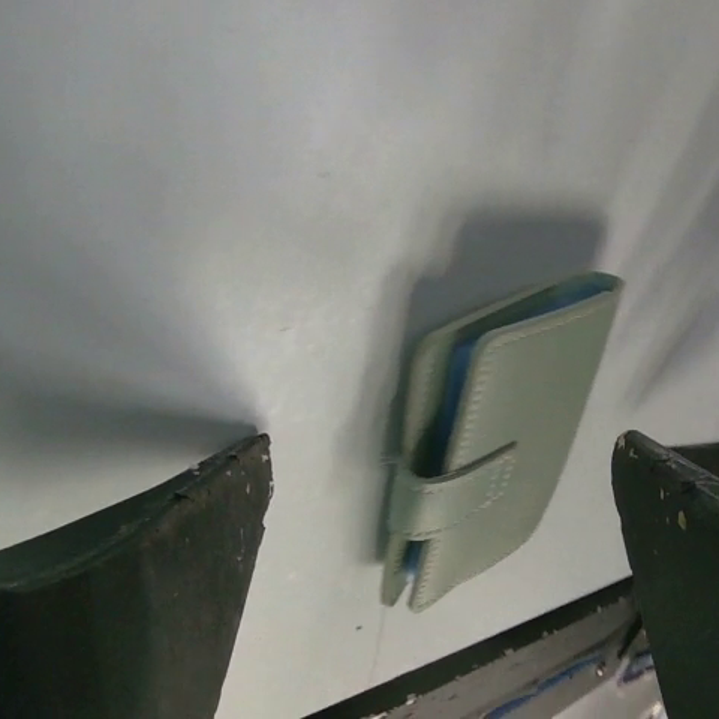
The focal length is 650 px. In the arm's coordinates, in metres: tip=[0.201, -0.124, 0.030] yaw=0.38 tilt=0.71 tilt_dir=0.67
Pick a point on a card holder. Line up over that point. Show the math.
Card holder: pixel (504, 367)
Where the gripper would land: (369, 385)
Gap right in the image ~ 0.026 m
Gap up in the image ~ 0.006 m
Image right, in the arm's axes = (cos(yaw), sin(yaw)) = (cos(0.38), sin(0.38)) = (0.929, 0.371)
Image up, in the arm's axes = (-sin(yaw), cos(yaw)) = (-0.371, 0.929)
Move = gap right * image right + gap up * image up = 0.026 * (0.929, 0.371) + 0.006 * (-0.371, 0.929) = (0.022, 0.015) m
Target = tip + move = (0.201, -0.124) + (0.022, 0.015) = (0.223, -0.109) m
Distance to move = sqrt(0.022**2 + 0.015**2) = 0.027 m
Lined up before moving (within 0.02 m)? 0.027 >= 0.02, so no
